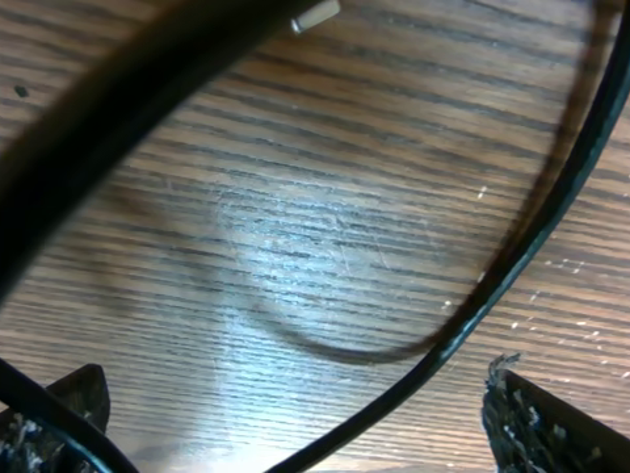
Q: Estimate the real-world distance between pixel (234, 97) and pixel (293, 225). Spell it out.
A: three centimetres
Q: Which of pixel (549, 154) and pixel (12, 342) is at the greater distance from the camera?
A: pixel (12, 342)
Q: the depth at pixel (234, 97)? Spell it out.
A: eight centimetres
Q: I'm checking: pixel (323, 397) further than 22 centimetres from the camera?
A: no
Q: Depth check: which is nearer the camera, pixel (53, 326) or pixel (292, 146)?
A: pixel (292, 146)
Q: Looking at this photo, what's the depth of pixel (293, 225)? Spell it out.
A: nine centimetres
